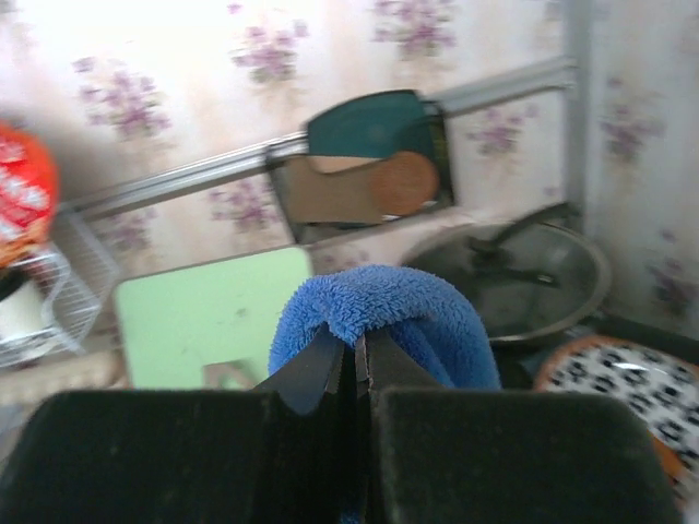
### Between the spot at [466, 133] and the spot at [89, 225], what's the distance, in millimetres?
659 mm

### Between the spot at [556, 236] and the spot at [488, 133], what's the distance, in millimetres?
206 mm

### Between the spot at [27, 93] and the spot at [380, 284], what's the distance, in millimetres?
746 mm

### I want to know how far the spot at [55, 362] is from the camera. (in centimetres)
81.8 cm

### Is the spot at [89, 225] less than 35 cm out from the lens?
nope

